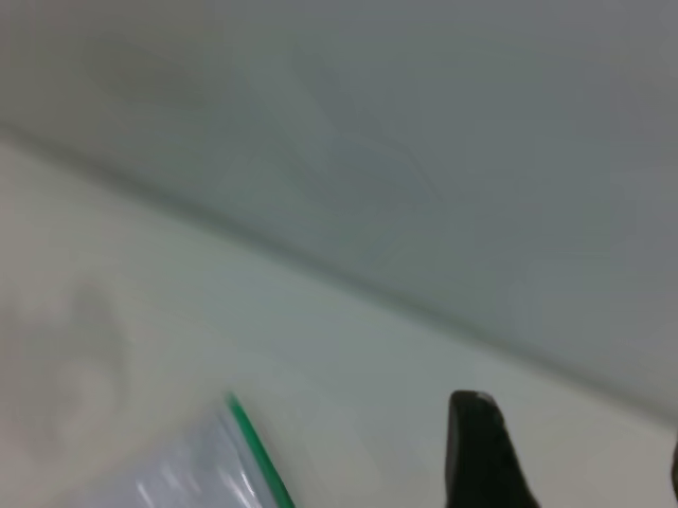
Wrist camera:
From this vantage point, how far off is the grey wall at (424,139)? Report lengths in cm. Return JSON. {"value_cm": 43.3}
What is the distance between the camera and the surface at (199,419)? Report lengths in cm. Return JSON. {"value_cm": 50.5}
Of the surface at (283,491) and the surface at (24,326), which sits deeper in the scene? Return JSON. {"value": "surface at (24,326)"}
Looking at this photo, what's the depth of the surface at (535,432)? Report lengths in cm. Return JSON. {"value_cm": 50.0}
